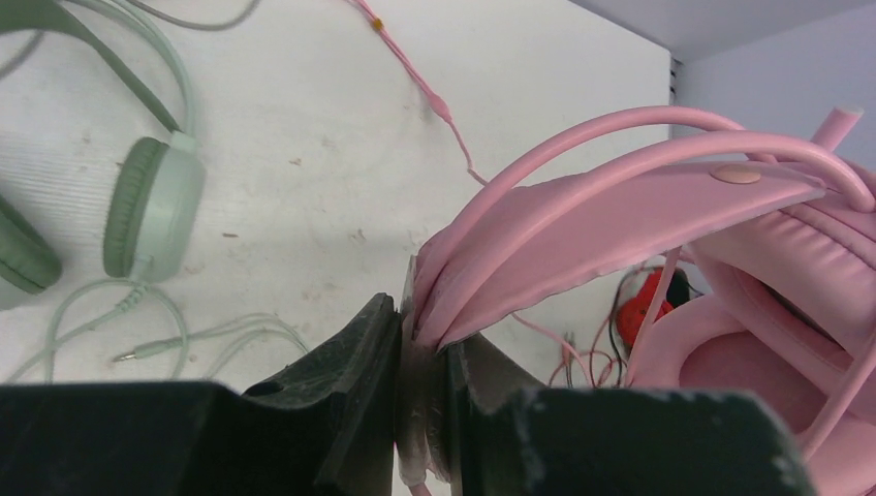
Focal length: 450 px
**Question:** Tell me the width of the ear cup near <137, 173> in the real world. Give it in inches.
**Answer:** Approximately 0.7 in.

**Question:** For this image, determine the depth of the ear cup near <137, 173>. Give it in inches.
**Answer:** Maybe 11.1 in.

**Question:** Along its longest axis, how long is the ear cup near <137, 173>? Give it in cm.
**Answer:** 9.6 cm.

